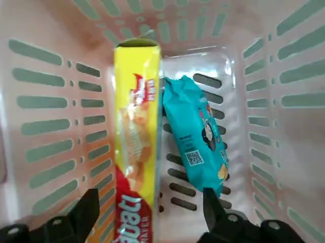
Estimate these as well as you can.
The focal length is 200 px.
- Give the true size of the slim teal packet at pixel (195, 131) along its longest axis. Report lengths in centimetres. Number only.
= 12.2
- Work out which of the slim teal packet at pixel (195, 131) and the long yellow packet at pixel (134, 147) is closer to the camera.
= long yellow packet
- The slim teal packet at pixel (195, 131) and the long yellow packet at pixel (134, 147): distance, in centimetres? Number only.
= 6.7
